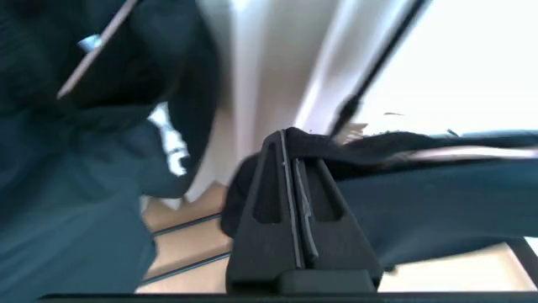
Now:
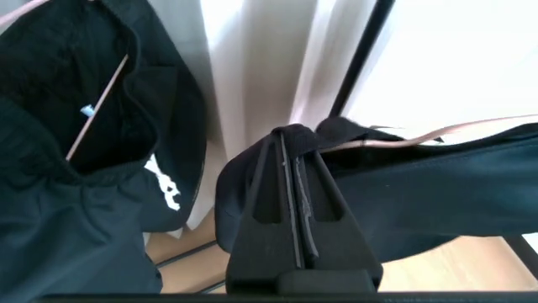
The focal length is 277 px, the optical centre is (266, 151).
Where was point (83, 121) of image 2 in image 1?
[85, 53]
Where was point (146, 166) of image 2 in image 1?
[152, 117]
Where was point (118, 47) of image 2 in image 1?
out of view
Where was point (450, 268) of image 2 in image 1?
[448, 270]
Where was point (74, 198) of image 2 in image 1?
[64, 140]
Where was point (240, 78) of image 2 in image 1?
[260, 43]
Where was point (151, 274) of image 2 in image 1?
[146, 243]
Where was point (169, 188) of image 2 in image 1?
[175, 149]
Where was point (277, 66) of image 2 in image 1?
[303, 32]
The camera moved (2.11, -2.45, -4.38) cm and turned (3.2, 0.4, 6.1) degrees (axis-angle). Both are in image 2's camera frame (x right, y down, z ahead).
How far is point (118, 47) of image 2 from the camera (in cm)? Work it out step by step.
In image 1: out of view, so can't triangulate
Depth ≈ 33.9 cm
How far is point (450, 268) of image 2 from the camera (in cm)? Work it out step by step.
In image 1: (448, 270)
Lens distortion: small
Corrected for the turn = (448, 270) rotated by (-3.2, -0.4, -6.1) degrees = (462, 268)
Shift in x = 462 - 450 = 12 px
Pixels from centre = 462 - 266 = 196 px
Depth = (focal length × move right - pixels from centre × move ahead) / shift = (277 × 2.11 - 196 × (-4.38)) / 12 = (584.47 - (-858.48)) / 12 = 1442.95 / 12 = 120.2 cm
